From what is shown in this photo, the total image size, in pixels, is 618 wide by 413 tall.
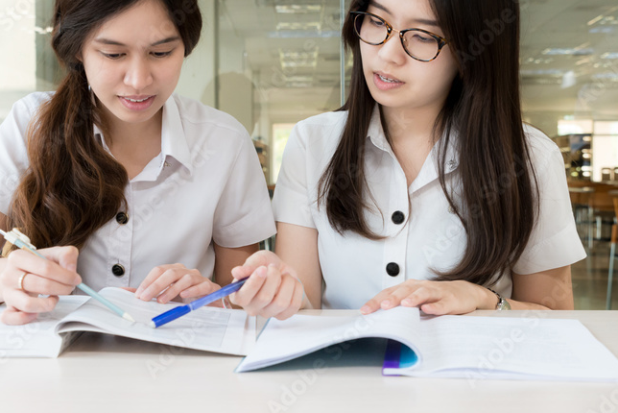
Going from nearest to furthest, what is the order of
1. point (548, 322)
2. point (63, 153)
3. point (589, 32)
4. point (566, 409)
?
point (566, 409) < point (548, 322) < point (63, 153) < point (589, 32)

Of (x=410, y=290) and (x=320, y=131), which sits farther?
(x=320, y=131)

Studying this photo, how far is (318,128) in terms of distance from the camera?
4.76 ft

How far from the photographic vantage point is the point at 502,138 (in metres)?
1.32

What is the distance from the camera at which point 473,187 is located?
4.25 feet

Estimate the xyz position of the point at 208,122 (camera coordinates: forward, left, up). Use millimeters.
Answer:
(1405, 202, 169)

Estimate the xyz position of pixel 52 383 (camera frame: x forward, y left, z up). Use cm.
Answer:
(70, 26, -18)

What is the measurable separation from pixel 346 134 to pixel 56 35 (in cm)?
57

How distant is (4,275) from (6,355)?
14 cm

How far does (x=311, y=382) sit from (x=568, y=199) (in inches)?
33.5

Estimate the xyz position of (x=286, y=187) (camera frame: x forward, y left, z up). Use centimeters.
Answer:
(139, 5, 4)

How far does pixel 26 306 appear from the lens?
0.86m

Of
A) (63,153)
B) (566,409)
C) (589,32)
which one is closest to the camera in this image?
(566,409)

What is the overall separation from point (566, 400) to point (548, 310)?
48cm

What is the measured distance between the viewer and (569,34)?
2.88 m

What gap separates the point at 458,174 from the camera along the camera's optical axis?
4.34 feet

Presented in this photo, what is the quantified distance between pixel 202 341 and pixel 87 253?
56 cm

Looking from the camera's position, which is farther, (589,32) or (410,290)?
(589,32)

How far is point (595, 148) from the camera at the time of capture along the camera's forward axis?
3019 mm

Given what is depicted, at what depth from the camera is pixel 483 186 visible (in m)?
1.30

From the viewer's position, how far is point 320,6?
2757 millimetres

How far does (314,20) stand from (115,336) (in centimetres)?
211

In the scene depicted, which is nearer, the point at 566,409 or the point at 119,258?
the point at 566,409
